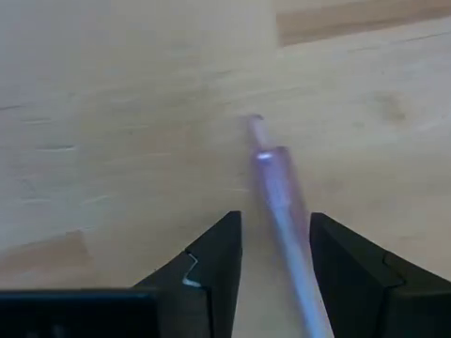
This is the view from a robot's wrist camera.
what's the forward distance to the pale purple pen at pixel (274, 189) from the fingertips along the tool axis Approx. 0.025 meters.
